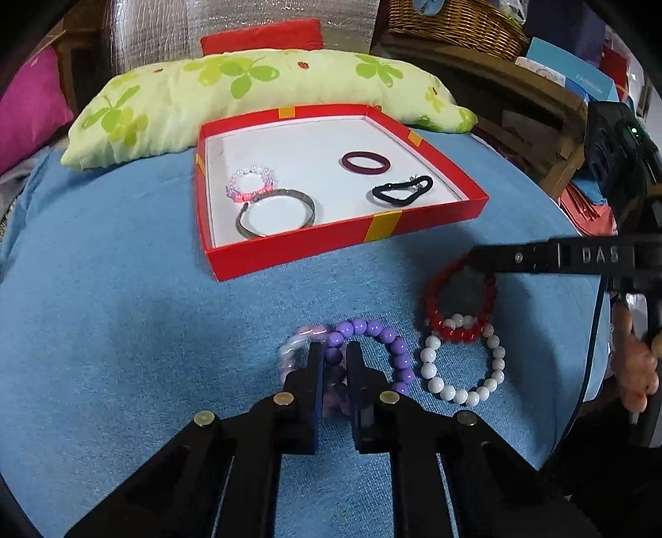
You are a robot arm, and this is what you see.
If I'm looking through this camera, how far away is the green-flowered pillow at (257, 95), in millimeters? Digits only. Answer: 284
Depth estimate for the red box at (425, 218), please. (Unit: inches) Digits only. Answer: 7.9
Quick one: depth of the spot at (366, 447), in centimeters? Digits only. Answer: 6.5
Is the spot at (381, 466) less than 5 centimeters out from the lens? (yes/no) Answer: no
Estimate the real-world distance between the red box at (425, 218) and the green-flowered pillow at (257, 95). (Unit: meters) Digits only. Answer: 0.300
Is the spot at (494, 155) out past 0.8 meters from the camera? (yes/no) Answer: no
